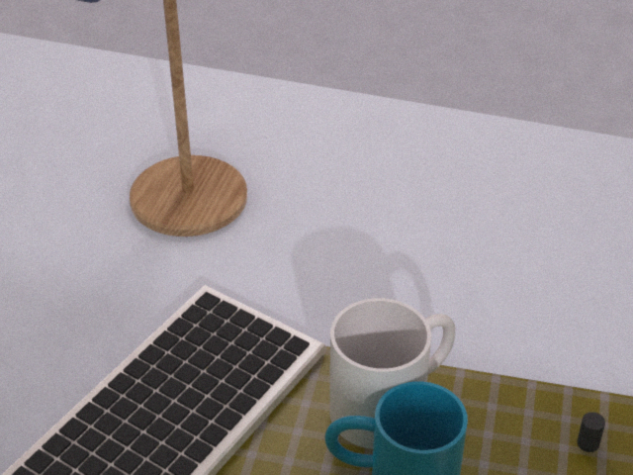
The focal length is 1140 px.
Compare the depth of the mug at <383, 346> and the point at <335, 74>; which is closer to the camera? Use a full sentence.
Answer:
Of the mug at <383, 346> and the point at <335, 74>, the shallower in depth is the mug at <383, 346>.
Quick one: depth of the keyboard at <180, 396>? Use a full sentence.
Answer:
The keyboard at <180, 396> appears at a camera distance of 92.0 centimeters.
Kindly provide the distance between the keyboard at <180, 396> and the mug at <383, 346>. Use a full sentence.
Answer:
A string stretched from the keyboard at <180, 396> to the mug at <383, 346> would measure 16.9 centimeters.
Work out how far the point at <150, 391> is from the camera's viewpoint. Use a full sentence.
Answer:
Measured from the camera, the point at <150, 391> is 92.4 centimeters away.
